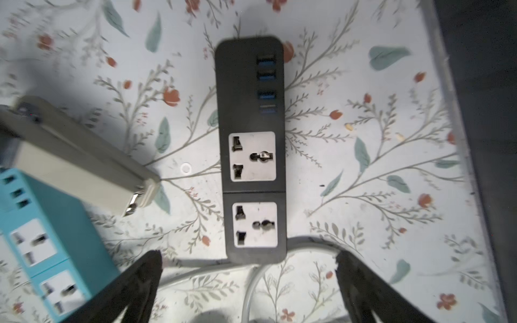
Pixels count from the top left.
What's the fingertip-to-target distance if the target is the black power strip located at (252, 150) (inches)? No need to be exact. 3
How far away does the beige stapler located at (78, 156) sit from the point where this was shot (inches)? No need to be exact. 6
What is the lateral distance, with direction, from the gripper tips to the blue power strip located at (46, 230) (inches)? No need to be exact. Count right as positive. -7
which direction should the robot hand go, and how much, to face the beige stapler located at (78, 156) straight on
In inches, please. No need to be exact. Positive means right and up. [-5, +1]
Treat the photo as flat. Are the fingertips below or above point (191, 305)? above
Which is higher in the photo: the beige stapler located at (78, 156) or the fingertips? the beige stapler located at (78, 156)
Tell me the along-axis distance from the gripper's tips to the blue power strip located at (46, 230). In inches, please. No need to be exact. 2
